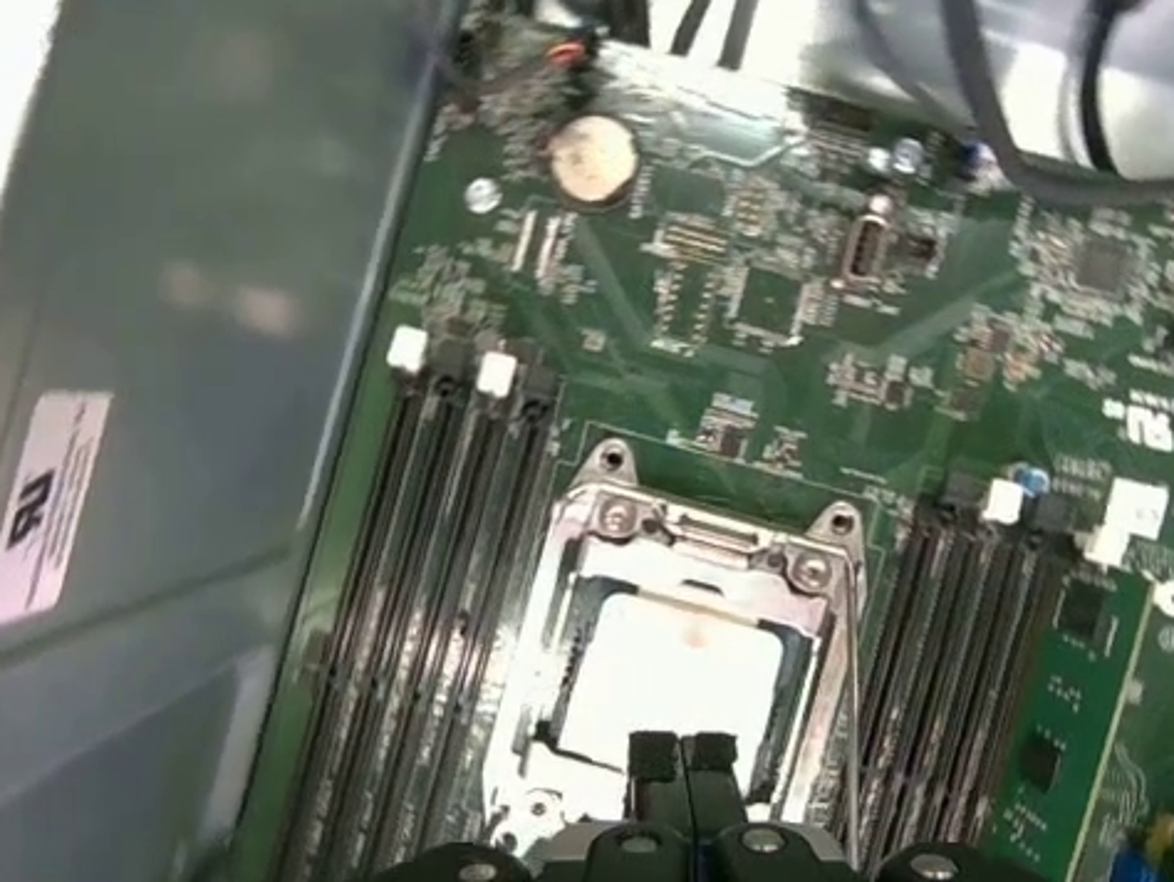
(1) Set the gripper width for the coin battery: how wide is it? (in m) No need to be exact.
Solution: 0.02
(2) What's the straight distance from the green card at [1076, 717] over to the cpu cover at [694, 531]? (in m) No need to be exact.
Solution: 0.09
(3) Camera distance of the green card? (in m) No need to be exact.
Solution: 0.21
